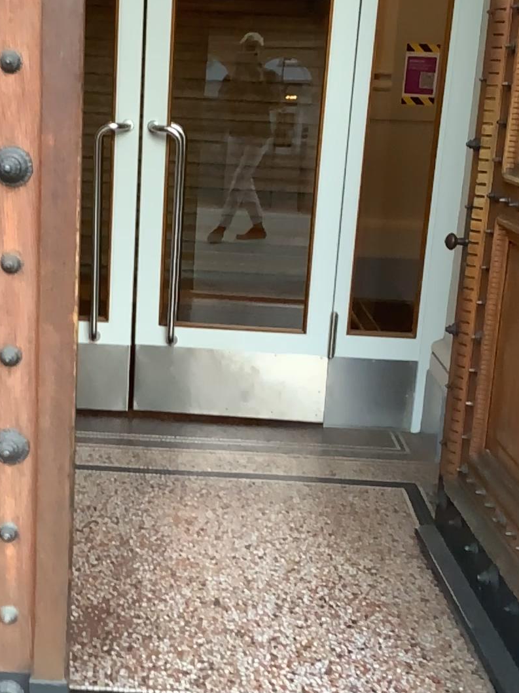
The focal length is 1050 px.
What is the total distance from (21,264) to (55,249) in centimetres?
7

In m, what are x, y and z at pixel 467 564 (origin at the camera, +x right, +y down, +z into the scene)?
(0.59, 0.61, 3.03)

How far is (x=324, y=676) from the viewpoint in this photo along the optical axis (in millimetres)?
2766

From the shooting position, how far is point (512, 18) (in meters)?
2.94

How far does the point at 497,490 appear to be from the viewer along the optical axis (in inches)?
118

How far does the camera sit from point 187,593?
3.11 meters

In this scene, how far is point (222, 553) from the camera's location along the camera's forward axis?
337 cm

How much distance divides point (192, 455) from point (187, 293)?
2.36 ft

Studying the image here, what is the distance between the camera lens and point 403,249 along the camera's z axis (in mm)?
4408

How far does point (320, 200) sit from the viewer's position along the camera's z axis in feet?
14.1

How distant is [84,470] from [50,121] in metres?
2.19

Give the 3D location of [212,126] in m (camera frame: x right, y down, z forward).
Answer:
(-0.19, -0.90, 4.24)

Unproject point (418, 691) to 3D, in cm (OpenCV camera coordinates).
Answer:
(40, 88, 273)

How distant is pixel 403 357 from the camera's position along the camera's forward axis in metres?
4.52

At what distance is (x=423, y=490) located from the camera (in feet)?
12.5

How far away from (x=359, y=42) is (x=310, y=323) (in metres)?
1.16
